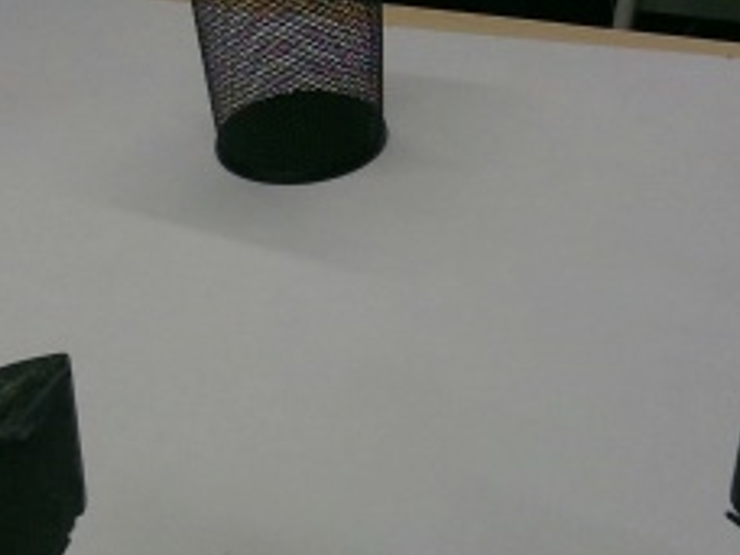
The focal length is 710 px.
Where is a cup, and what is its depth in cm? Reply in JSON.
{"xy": [283, 1], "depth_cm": 26.3}
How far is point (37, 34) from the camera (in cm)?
48.0
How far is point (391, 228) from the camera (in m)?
0.285
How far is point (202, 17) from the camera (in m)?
0.282
